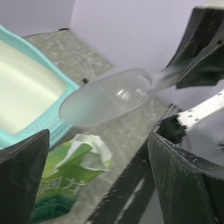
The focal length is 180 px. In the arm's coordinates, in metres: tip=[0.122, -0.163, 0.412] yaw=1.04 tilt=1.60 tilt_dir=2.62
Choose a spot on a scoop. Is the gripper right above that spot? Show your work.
Scoop: at (106, 95)
Where the gripper would land: (52, 219)
Error right in the picture ≈ 0.012 m
Error up in the picture ≈ 0.070 m
Picture right, in the arm's axes = (cos(yaw), sin(yaw)) = (cos(1.04), sin(1.04)) = (0.506, 0.862)
Picture up, in the arm's axes = (-sin(yaw), cos(yaw)) = (-0.862, 0.506)
Move = error right × picture right + error up × picture up = 0.012 × (0.506, 0.862) + 0.070 × (-0.862, 0.506) = (-0.054, 0.046) m
Goal = tip + move = (0.122, -0.163) + (-0.054, 0.046) = (0.068, -0.117) m
Length of the move = √((-0.054)² + 0.046²) = 0.071 m
Lined up (within 0.02 m)? 0.071 ≥ 0.02, so no
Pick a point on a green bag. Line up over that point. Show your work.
Green bag: at (66, 175)
Where the gripper would land: (52, 219)
Error right in the picture ≈ 0.000 m
Error up in the picture ≈ 0.039 m
Picture right, in the arm's axes = (cos(yaw), sin(yaw)) = (cos(1.04), sin(1.04)) = (0.506, 0.862)
Picture up, in the arm's axes = (-sin(yaw), cos(yaw)) = (-0.862, 0.506)
Move = error right × picture right + error up × picture up = 0.000 × (0.506, 0.862) + 0.039 × (-0.862, 0.506) = (-0.034, 0.020) m
Goal = tip + move = (0.122, -0.163) + (-0.034, 0.020) = (0.088, -0.143) m
Length of the move = √((-0.034)² + 0.020²) = 0.039 m
Lined up to begin with (within 0.02 m)? 0.039 ≥ 0.02, so no
